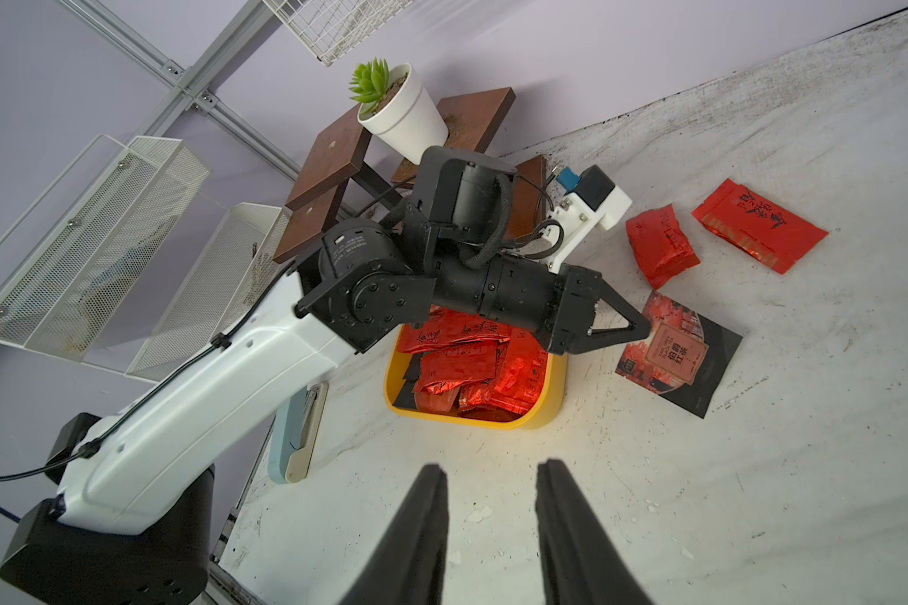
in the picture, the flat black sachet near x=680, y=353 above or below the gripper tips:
Above.
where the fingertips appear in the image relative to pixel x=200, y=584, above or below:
Above.
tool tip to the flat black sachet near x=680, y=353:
293 mm.
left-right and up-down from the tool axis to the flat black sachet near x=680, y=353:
Right by 172 mm and down by 120 mm.
